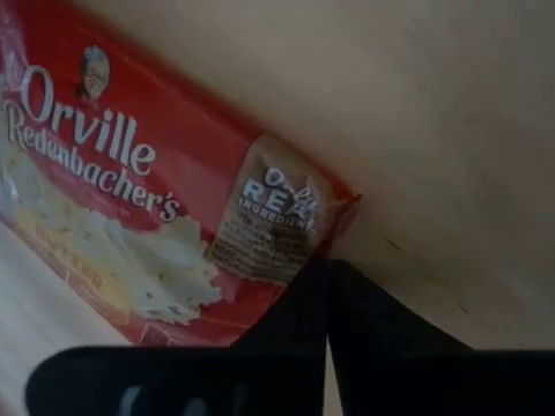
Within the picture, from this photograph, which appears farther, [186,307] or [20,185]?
[20,185]

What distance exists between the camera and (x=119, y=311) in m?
0.141

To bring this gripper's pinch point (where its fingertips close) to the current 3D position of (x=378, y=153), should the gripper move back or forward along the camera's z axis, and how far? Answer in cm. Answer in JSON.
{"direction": "back", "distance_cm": 2.0}

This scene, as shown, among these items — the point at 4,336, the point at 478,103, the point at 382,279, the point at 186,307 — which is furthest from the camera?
the point at 4,336

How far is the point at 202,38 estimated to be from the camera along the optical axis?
0.101m

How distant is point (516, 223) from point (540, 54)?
34 millimetres

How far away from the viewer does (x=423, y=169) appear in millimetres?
84

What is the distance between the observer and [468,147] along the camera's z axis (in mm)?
78

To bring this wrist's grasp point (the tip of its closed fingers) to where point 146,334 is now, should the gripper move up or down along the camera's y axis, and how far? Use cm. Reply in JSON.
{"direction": "down", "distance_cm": 2.6}

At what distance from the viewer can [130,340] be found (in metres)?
0.145

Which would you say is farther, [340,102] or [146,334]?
[146,334]

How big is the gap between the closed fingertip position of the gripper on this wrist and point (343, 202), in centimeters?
2.5

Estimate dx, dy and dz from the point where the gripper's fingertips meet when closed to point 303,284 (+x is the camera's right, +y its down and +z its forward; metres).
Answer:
(-0.010, -0.003, -0.025)

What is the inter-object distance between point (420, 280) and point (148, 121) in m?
0.087

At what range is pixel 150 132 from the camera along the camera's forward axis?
0.362 feet

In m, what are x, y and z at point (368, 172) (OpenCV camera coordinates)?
(0.022, -0.009, 0.091)

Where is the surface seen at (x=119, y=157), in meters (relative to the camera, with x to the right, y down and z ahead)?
(-0.048, -0.015, 0.117)

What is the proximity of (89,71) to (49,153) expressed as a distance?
34mm

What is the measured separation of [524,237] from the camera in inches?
3.10

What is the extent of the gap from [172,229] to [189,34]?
56 mm

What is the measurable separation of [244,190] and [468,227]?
0.057m

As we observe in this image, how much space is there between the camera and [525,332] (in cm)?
8.5

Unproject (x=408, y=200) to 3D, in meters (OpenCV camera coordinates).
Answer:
(0.032, -0.002, 0.089)

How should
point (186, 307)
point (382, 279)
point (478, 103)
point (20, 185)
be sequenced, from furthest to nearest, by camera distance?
point (20, 185)
point (186, 307)
point (382, 279)
point (478, 103)

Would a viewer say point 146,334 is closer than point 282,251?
No

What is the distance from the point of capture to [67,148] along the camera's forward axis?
0.126 metres

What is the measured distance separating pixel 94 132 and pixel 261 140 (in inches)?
2.24
